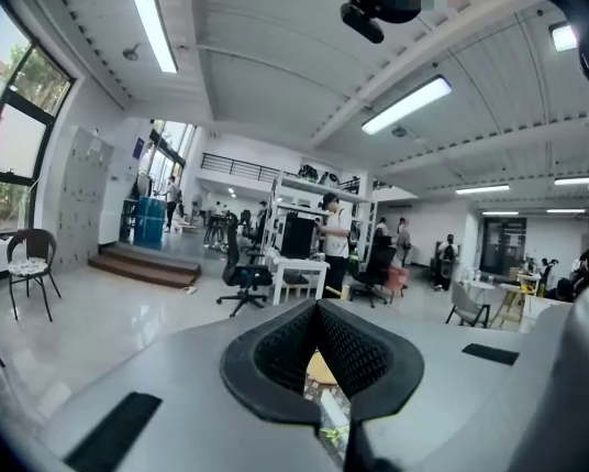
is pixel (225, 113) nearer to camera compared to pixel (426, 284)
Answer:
Yes
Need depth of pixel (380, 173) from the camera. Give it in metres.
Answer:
3.33 metres
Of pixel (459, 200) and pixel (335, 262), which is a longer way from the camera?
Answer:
Pixel (459, 200)
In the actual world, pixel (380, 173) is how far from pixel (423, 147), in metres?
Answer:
1.21 metres
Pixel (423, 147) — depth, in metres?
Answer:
2.16 metres
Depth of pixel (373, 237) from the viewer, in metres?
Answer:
3.02 metres
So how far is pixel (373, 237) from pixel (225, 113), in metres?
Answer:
3.52 metres
